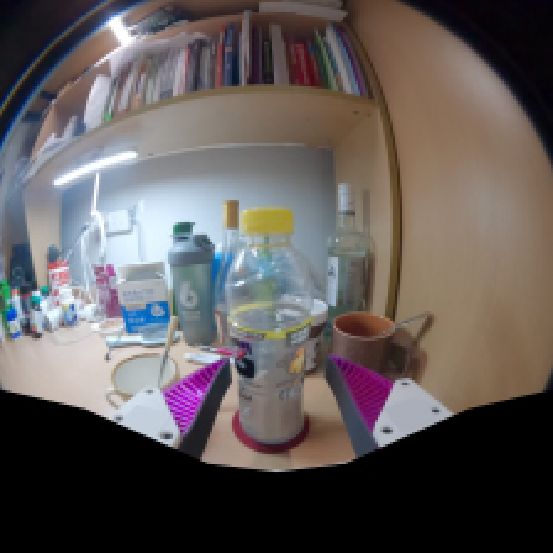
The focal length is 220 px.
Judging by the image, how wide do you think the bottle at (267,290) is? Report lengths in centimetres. approximately 6.4 cm
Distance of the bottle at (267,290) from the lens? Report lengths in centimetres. approximately 14.9 cm
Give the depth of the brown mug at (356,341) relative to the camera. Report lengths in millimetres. approximately 261 mm
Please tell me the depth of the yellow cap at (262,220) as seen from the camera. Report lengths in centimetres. approximately 15.3 cm
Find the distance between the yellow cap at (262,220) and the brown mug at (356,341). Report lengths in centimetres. approximately 20.2 cm
